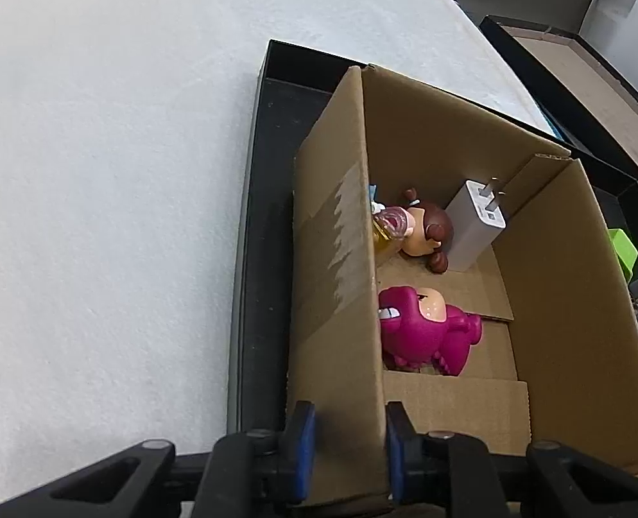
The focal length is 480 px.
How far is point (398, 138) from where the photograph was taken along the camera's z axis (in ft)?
0.85

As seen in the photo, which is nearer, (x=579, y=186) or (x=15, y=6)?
(x=579, y=186)

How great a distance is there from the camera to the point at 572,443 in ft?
0.68

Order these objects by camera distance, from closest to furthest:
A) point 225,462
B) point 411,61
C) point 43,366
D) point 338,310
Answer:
point 225,462 < point 338,310 < point 43,366 < point 411,61

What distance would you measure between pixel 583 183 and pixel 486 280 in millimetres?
90

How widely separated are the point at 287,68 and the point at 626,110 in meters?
0.74

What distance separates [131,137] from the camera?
0.28 metres

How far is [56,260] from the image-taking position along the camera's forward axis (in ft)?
0.72

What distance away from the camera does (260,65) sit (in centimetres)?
35.1

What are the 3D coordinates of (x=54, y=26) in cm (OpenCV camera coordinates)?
(-20.6, -18.3, 29.7)

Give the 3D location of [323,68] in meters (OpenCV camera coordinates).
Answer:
(0.002, -0.148, 0.350)

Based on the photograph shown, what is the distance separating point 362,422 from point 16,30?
36.7 centimetres

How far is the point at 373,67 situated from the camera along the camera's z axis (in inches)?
8.60

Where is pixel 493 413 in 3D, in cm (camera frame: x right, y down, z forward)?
(9.7, 8.5, 24.3)

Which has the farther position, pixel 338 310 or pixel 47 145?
pixel 47 145

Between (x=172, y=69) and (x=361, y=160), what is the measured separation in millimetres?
213

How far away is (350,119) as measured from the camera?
193 mm

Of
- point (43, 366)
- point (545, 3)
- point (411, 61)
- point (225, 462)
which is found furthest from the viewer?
point (545, 3)

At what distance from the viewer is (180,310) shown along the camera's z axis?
9.17 inches

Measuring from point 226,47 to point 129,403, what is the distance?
27.7 cm

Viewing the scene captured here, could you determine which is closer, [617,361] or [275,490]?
[275,490]

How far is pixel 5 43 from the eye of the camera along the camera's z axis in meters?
0.27

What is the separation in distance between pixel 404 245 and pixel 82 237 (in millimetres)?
180
